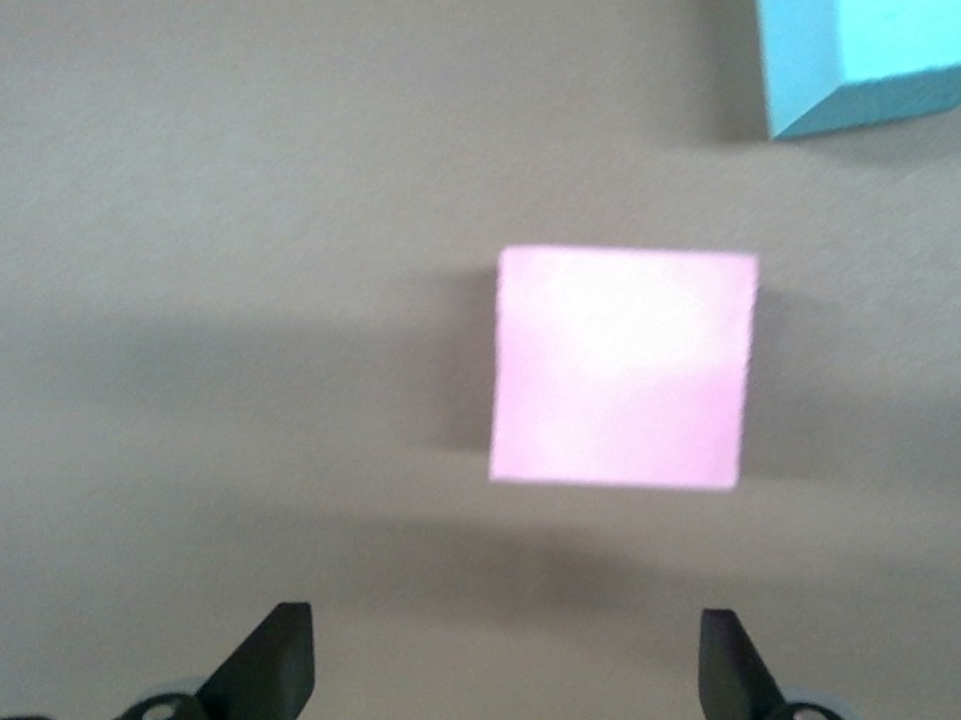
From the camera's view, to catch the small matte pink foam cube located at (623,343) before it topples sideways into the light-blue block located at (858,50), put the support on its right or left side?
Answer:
right
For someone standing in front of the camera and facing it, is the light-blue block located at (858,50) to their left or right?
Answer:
left
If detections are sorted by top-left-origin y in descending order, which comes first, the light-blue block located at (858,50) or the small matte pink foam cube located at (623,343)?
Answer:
the small matte pink foam cube
